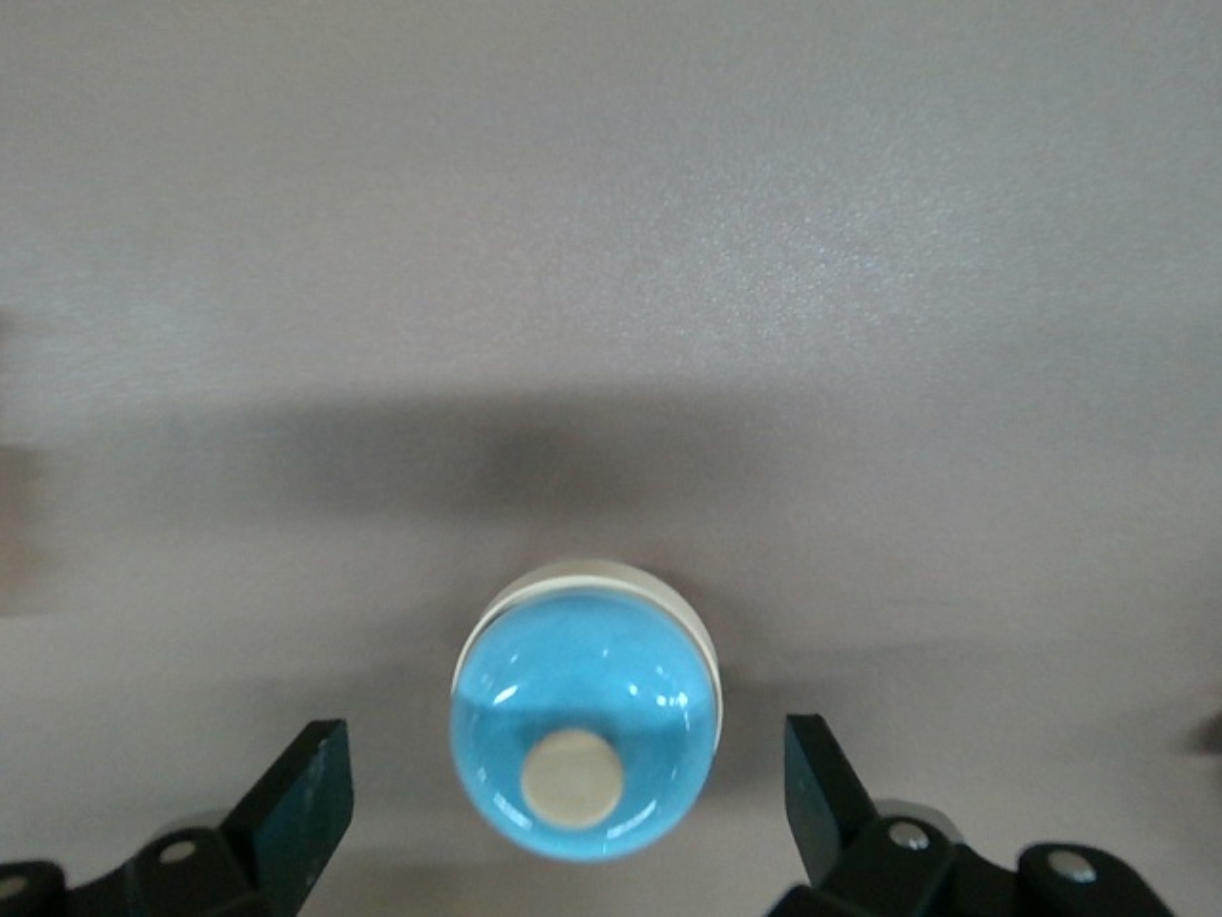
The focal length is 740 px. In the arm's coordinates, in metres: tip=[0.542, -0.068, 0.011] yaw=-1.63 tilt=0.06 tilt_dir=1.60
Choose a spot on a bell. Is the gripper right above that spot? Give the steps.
Bell: at (587, 734)
Spot straight below the gripper: (566, 730)
Gap right in the image ≈ 0.007 m
Gap up in the image ≈ 0.011 m
Image right, in the arm's axes = (cos(yaw), sin(yaw)) = (cos(-1.63), sin(-1.63)) = (-0.059, -0.998)
Image up, in the arm's axes = (-sin(yaw), cos(yaw)) = (0.998, -0.059)
Move = gap right * image right + gap up * image up = 0.007 * (-0.059, -0.998) + 0.011 * (0.998, -0.059) = (0.011, -0.008) m
Goal = tip + move = (0.542, -0.068) + (0.011, -0.008) = (0.553, -0.076) m
Length of the move = sqrt(0.011^2 + (-0.008)^2) = 0.014 m
Lined up (within 0.02 m)? 0.014 < 0.02, so yes
